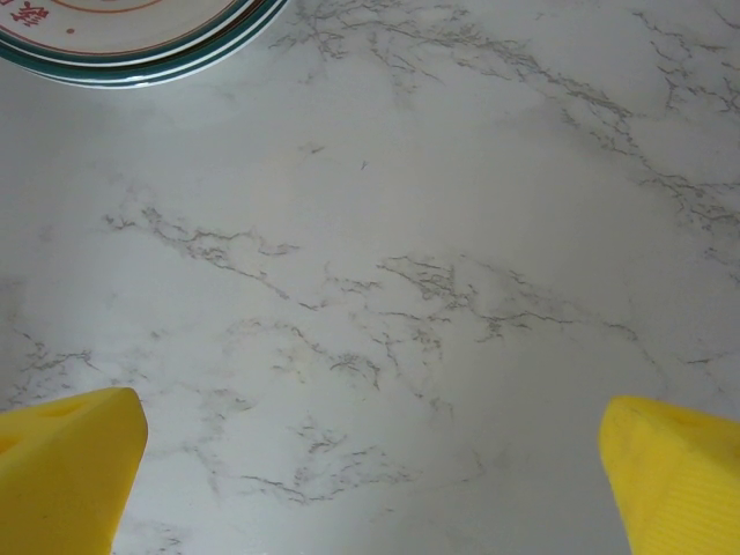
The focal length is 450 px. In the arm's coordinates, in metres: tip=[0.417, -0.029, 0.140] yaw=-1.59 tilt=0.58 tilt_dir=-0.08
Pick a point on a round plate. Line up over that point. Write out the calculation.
Round plate: at (73, 31)
Going straight down, the gripper lands at: (365, 353)
Gap right in the image ≈ -0.139 m
Gap up in the image ≈ 0.151 m
Image right, in the arm's axes = (cos(yaw), sin(yaw)) = (cos(-1.59), sin(-1.59)) = (-0.019, -1.000)
Image up, in the arm's axes = (-sin(yaw), cos(yaw)) = (1.000, -0.019)
Move = gap right · image right + gap up · image up = -0.139 · (-0.019, -1.000) + 0.151 · (1.000, -0.019) = (0.154, 0.136) m
Target = tip + move = (0.417, -0.029) + (0.154, 0.136) = (0.571, 0.107) m
Length of the move = √(0.154² + 0.136²) = 0.205 m
Lined up before moving (within 0.02 m)? 0.205 ≥ 0.02, so no
